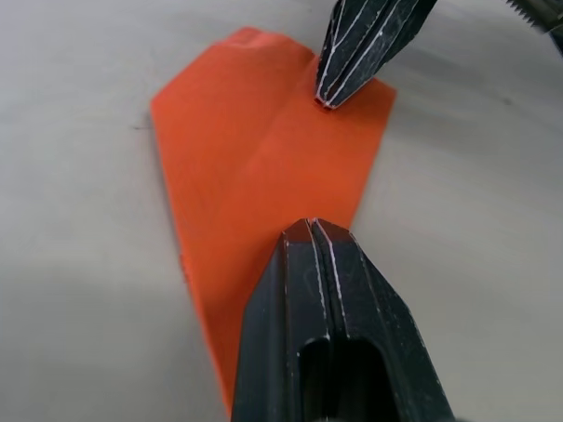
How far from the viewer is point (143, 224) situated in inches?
3.76

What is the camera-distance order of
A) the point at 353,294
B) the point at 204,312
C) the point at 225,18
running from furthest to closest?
the point at 225,18 > the point at 204,312 > the point at 353,294

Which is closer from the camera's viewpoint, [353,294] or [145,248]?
[353,294]

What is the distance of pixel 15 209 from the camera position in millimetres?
92

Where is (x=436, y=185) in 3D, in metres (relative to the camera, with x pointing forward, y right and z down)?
(0.123, 0.052, -0.009)

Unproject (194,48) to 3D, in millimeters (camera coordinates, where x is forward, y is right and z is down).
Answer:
(140, -33, -62)

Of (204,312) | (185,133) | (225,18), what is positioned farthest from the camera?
(225,18)

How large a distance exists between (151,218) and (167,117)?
0.037 meters

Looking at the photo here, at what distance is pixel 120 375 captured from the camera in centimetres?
7.6

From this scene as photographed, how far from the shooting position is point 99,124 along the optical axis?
4.41 inches

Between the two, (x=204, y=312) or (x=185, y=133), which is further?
(x=185, y=133)

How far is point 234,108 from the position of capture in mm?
117

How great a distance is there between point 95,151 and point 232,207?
0.148ft

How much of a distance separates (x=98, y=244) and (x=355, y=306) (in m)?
0.065

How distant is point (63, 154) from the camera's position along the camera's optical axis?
0.104 meters

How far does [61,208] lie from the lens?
95mm

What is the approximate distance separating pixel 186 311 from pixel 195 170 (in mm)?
39

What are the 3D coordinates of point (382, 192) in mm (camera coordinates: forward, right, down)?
(118, 32, -6)

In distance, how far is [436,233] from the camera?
4.40 inches

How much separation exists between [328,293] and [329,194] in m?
0.049

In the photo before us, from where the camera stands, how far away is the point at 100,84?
0.398 ft

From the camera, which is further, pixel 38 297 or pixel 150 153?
pixel 150 153

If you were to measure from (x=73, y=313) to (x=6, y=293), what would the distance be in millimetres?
15
